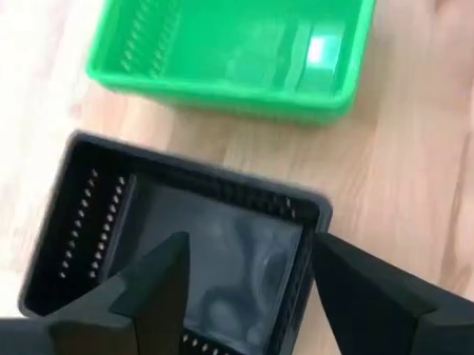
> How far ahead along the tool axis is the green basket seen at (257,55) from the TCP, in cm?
16.6cm
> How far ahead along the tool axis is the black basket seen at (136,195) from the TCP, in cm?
14.0cm
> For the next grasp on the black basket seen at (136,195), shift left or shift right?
left
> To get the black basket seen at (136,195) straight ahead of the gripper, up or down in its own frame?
down
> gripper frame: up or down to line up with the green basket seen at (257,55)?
up
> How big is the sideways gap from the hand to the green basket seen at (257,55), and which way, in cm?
1.6cm right
